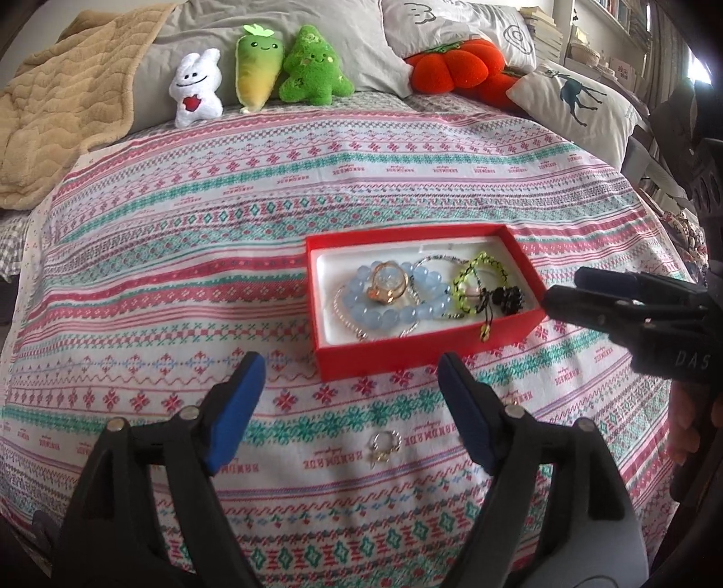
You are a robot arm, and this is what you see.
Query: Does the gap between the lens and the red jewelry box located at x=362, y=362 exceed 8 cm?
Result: yes
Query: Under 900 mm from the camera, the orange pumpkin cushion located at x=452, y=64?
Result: yes
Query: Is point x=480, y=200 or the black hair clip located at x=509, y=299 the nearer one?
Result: Going with the black hair clip located at x=509, y=299.
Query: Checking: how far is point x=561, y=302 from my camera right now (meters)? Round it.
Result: Depth: 0.12 m.
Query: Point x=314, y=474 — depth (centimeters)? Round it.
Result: It's about 15 cm away.
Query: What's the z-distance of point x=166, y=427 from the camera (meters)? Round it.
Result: Roughly 0.06 m.
